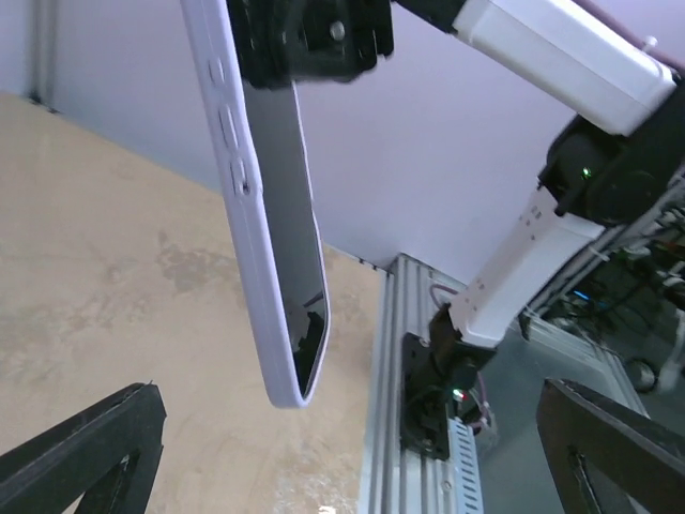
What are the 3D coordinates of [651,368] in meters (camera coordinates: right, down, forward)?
(1.225, 0.440, 1.649)

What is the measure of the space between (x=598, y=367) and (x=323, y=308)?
36.94 inches

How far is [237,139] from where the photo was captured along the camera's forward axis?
116 mm

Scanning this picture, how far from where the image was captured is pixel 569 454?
0.08 m

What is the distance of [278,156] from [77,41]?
0.75 metres

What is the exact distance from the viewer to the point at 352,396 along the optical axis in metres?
0.55

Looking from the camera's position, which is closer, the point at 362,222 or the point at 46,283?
the point at 46,283

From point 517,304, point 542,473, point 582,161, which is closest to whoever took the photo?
point 582,161

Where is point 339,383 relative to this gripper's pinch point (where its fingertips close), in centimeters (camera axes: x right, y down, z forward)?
(-0.7, 13.3, 46.0)

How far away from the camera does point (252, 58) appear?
15.0cm

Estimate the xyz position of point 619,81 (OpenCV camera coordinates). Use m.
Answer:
(0.204, -0.131, 0.307)

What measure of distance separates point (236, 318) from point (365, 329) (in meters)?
0.21

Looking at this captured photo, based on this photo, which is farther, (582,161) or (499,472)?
(499,472)

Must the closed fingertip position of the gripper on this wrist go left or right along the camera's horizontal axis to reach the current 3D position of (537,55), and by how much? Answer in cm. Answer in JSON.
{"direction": "right", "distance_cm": 13.5}

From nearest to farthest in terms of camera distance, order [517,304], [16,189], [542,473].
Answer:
[517,304] < [16,189] < [542,473]

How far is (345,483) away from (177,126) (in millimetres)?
645

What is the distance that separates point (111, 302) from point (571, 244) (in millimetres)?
506

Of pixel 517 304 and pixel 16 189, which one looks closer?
pixel 517 304

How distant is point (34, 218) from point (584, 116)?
61.8 cm

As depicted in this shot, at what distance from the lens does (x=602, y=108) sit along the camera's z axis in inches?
12.59

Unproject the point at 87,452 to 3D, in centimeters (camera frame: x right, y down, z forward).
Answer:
(-4.3, 3.2, 6.9)

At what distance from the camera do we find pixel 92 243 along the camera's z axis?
53.6 centimetres

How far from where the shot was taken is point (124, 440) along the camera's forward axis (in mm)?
80

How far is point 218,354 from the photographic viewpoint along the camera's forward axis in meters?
0.50

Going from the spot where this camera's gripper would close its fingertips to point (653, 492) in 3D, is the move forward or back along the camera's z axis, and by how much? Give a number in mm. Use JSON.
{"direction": "back", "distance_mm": 35}

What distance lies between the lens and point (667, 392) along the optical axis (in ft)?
5.44

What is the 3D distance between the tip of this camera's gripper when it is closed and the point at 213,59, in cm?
9.4
